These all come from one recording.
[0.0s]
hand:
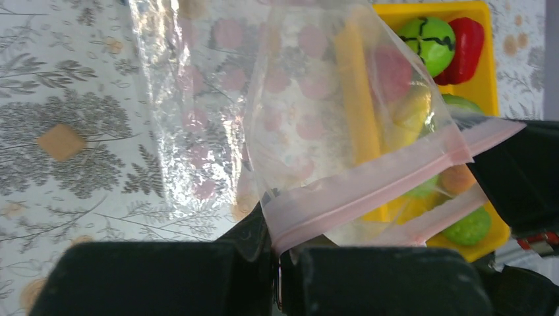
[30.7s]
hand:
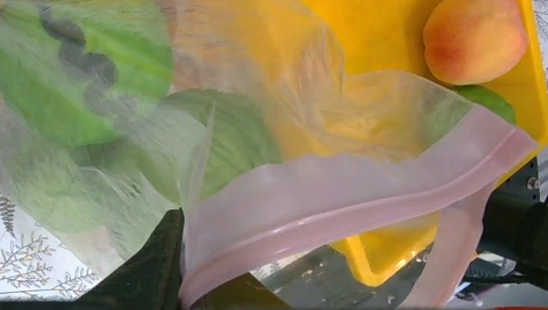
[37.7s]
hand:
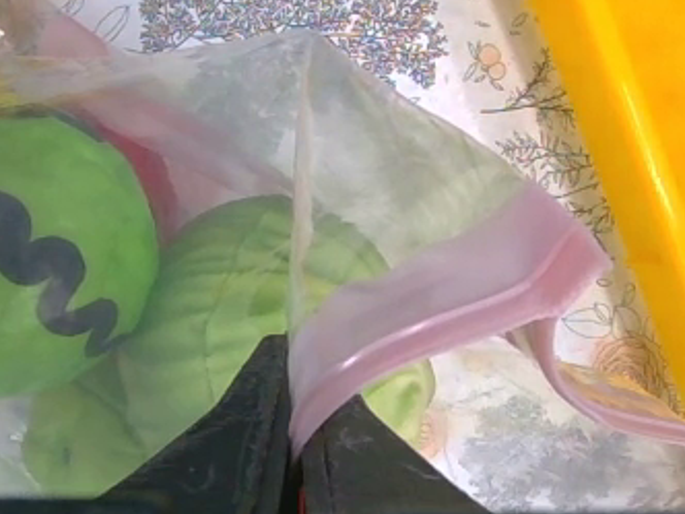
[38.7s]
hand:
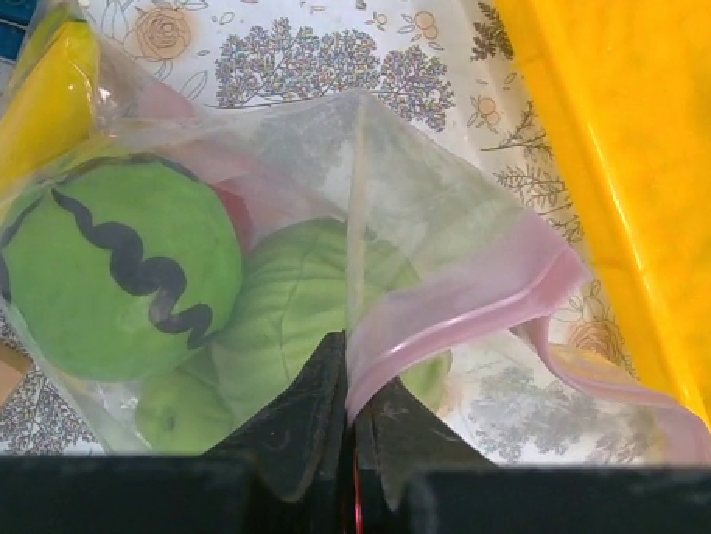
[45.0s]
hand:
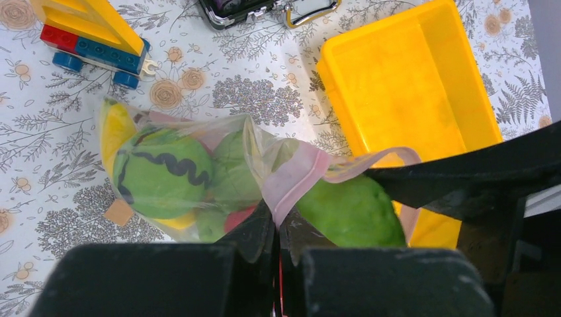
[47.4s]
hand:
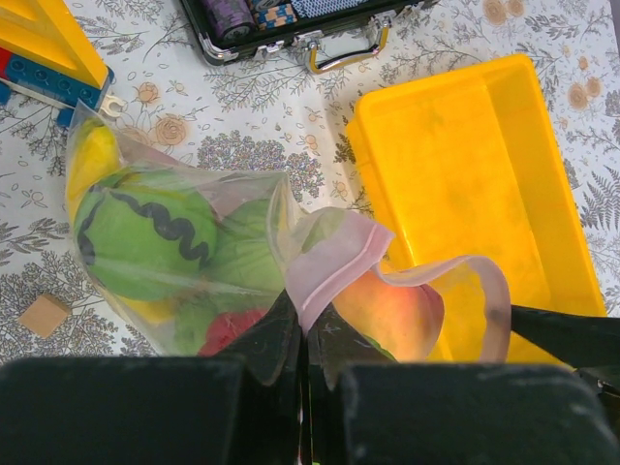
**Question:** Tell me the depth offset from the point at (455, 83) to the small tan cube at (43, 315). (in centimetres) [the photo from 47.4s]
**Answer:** -13.1

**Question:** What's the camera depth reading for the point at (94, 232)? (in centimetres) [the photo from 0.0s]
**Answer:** 28.7

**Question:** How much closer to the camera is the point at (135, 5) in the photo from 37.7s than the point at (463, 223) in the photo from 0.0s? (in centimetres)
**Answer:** 6.4

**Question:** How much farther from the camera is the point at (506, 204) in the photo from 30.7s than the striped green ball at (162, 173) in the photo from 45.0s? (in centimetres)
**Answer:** 28.1

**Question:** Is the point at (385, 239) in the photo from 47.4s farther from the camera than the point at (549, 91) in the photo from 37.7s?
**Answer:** no

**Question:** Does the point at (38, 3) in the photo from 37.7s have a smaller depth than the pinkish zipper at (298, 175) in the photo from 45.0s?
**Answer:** no

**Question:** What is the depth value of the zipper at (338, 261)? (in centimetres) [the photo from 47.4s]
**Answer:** 12.2

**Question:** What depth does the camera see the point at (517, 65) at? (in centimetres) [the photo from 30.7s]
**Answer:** 47.8

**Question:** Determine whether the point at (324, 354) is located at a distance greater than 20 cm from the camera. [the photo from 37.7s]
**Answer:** no

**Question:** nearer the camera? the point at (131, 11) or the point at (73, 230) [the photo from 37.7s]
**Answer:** point at (73, 230)

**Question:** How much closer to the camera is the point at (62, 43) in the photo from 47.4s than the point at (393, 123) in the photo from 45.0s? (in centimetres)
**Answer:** 20.6

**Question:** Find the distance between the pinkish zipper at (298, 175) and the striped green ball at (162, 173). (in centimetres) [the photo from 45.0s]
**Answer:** 13.9

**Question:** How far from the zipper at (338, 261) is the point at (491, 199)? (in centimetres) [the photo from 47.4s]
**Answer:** 46.7

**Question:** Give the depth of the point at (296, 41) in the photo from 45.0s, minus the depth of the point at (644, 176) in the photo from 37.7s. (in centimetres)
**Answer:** 7.7

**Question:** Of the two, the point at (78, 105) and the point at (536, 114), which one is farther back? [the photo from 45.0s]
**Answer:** point at (536, 114)

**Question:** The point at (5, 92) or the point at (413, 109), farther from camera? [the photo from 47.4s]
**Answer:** point at (413, 109)

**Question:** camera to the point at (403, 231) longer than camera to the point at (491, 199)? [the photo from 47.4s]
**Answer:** no

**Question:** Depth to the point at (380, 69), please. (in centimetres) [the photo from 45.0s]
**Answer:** 46.7

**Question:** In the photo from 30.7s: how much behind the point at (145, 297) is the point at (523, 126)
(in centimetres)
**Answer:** 42.7

